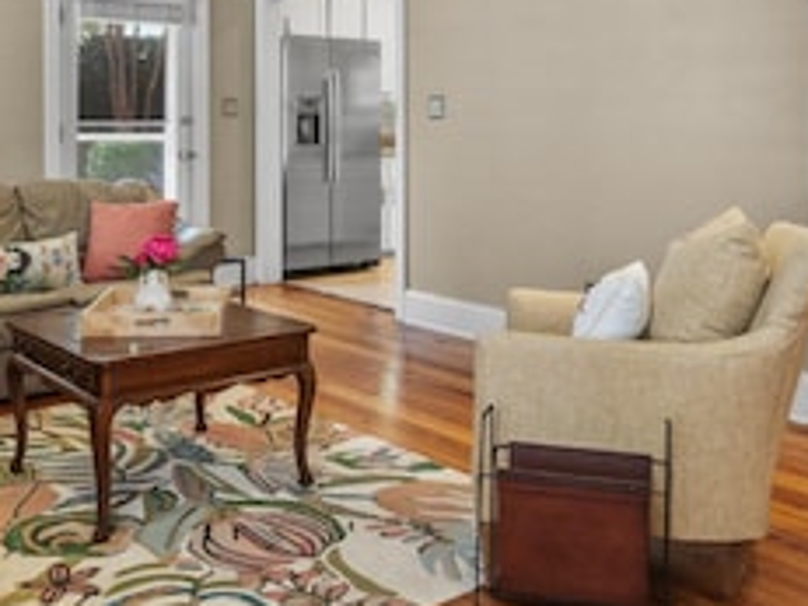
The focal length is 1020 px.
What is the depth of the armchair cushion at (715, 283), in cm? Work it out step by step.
Edges: (723, 210), (723, 340)
True size ≈ 31.6 cm
Apparent size = 340 - 210 = 130 px
Distance from the camera = focal length · true size / apparent size = 1020 · 31.6 / 130 = 247.9 cm
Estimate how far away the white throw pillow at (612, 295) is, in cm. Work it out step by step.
Edges: (634, 260), (634, 340)
True size ≈ 19.7 cm
Apparent size = 340 - 260 = 80 px
Distance from the camera = focal length · true size / apparent size = 1020 · 19.7 / 80 = 251.2 cm
